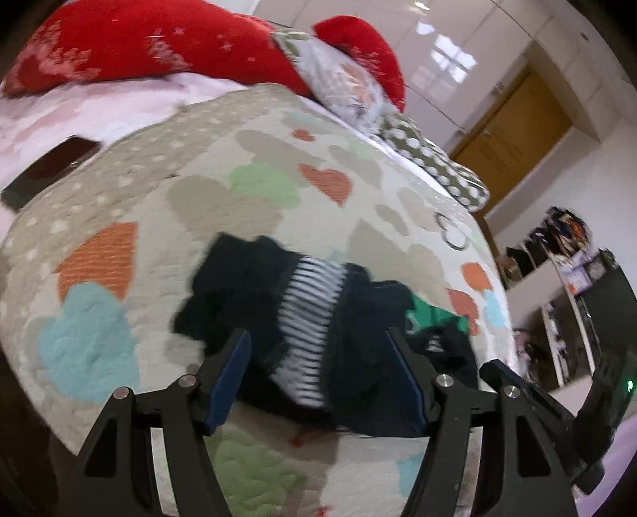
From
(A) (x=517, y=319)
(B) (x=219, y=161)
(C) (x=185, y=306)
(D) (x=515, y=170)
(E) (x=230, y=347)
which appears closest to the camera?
(E) (x=230, y=347)

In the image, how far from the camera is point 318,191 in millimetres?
326

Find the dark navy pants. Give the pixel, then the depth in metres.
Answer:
(350, 330), 0.185 metres

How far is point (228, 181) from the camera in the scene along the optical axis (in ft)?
0.848

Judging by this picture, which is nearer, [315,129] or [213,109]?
[213,109]

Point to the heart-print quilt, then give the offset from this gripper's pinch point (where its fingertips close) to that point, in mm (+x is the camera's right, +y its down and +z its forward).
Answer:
[259,187], offset (-67, -130, 145)

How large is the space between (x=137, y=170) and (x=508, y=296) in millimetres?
2003

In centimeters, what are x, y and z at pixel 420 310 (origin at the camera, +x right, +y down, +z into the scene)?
(11.8, 4.9, 25.8)

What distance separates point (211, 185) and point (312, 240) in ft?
0.425

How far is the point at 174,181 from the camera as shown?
222 millimetres

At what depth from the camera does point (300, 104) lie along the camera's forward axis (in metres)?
0.512

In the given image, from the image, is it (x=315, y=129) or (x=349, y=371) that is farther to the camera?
(x=315, y=129)

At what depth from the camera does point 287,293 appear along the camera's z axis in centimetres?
17.9

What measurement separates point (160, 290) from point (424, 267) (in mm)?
338

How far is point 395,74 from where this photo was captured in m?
0.649

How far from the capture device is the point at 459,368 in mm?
196

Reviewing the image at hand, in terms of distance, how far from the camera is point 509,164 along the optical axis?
2.030m

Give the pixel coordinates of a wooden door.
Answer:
[514, 139]

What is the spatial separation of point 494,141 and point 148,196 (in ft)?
10.088

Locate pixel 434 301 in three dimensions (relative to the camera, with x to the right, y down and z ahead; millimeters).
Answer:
(165, 48, 312)

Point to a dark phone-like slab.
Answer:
(48, 167)
